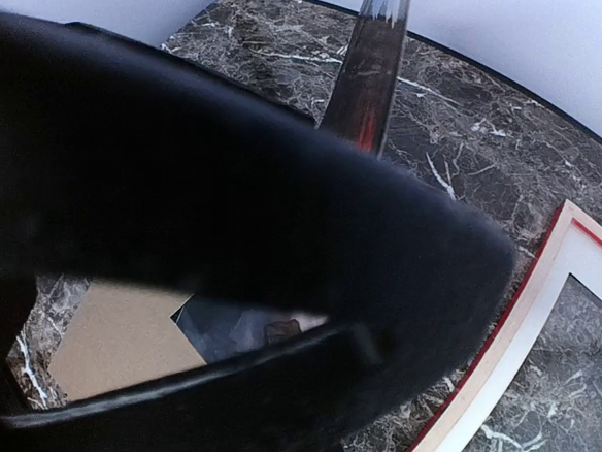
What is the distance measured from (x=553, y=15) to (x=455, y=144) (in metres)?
0.207

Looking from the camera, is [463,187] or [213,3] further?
[213,3]

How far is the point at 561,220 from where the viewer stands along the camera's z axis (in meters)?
0.294

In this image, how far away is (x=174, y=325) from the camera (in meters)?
0.328

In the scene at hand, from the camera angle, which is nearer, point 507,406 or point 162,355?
point 507,406

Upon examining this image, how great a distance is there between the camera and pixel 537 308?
280 millimetres

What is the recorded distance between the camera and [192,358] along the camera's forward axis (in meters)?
0.314

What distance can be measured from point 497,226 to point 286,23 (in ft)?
1.343

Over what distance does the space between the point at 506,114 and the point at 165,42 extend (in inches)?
20.67

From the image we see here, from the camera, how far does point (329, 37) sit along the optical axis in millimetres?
450

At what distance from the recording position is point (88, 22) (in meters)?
0.416

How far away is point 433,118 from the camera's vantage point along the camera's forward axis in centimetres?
37.7

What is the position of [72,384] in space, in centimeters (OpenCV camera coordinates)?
(-26.2, 17.9, 31.8)

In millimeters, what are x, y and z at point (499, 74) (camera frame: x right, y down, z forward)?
(265, -204, 394)

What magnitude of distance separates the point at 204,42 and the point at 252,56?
0.323 feet

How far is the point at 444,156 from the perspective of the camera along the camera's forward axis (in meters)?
0.358

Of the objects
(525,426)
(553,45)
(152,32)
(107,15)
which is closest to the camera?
(525,426)

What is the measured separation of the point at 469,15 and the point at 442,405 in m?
0.449

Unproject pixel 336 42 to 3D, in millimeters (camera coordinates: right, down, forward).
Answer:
(49, -253, 444)

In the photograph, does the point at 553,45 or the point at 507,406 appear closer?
the point at 507,406

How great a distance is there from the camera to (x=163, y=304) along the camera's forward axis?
13.31 inches

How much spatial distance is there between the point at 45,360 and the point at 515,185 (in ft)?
1.920

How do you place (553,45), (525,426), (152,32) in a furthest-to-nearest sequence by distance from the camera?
(152,32) > (553,45) > (525,426)
